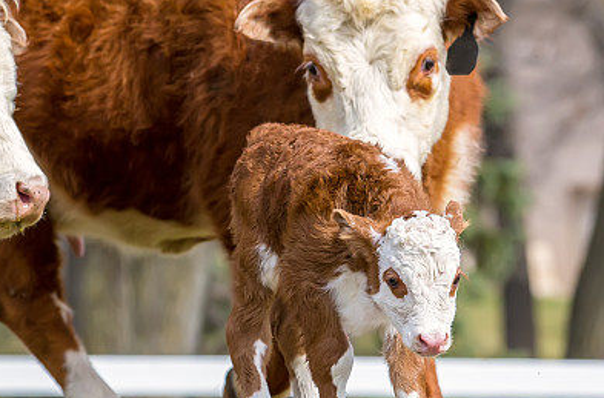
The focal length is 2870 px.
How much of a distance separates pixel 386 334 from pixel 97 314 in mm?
15236

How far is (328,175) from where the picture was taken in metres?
10.7

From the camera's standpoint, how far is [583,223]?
63.3 meters

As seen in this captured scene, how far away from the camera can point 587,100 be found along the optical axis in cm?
4456

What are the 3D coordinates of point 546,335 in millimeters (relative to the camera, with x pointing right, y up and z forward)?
(4079, -2284, 47819)

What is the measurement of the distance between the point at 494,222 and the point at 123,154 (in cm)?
2172

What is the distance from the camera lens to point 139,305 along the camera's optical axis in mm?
26245

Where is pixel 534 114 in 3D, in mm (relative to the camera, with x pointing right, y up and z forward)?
(4010, 1463, 49553)

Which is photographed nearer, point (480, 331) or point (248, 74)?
point (248, 74)

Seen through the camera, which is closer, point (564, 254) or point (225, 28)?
point (225, 28)

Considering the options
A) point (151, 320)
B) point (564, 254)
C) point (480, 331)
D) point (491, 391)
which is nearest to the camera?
point (491, 391)

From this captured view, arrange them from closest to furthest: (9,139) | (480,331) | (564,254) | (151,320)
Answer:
(9,139), (151,320), (480,331), (564,254)

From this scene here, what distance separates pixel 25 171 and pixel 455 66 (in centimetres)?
223

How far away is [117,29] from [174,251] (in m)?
1.65

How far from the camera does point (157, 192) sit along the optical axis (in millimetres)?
14245

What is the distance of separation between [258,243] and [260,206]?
157 millimetres

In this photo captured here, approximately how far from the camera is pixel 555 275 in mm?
60692

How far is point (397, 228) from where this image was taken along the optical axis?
386 inches

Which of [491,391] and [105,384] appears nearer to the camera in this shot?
[105,384]

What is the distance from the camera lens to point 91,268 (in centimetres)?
2570

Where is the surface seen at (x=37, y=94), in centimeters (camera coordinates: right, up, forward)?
(-130, 51, 1423)

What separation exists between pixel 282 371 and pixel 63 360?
1.79 m

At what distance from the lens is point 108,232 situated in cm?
1497
